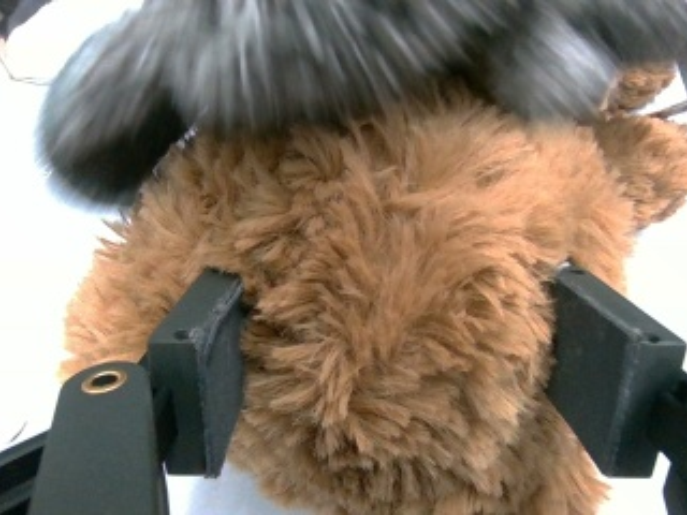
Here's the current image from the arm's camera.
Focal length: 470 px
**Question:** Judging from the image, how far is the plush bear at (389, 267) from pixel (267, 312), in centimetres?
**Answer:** 2.3 cm

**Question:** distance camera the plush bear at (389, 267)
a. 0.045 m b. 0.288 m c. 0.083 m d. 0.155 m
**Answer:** c

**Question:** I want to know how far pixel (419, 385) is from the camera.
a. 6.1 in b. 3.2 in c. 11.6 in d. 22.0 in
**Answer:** b

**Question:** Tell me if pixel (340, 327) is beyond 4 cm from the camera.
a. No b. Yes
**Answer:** b

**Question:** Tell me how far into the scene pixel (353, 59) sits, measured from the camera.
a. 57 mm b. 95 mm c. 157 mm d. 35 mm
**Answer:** b

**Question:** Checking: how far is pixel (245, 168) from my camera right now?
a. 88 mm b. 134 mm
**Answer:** a

